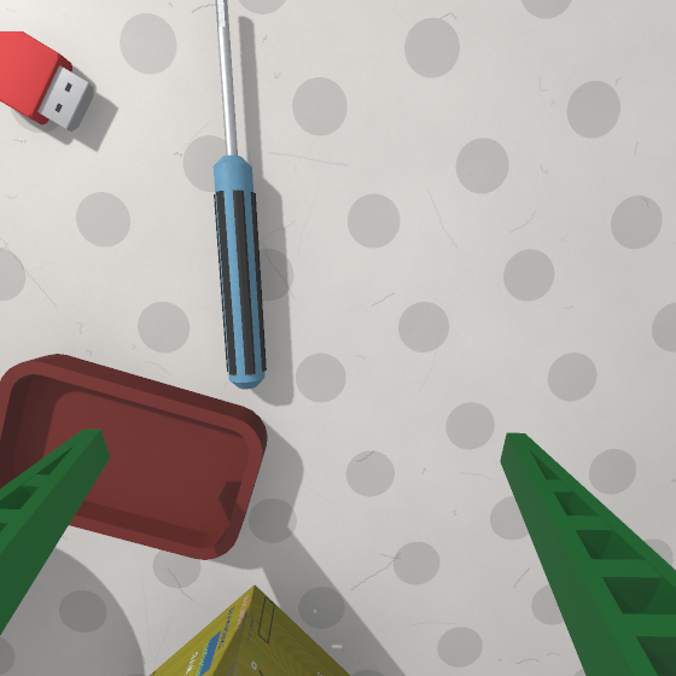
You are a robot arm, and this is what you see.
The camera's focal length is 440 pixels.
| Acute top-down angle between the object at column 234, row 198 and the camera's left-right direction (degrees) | 88 |
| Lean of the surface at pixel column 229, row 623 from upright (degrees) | 0 |
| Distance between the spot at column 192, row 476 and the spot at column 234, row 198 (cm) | 8.6 |
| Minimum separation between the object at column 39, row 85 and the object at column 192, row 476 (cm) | 6.6 |
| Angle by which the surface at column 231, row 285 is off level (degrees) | 10 |
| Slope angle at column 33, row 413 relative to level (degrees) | 0 |
